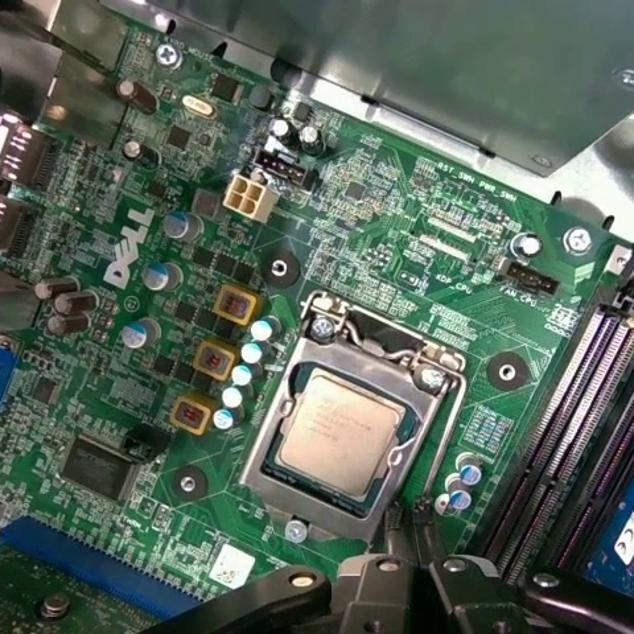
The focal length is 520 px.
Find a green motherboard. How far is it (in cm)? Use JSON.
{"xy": [400, 231], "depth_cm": 15.6}
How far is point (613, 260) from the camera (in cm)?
15.2
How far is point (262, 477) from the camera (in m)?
0.161
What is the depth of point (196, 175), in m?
0.159
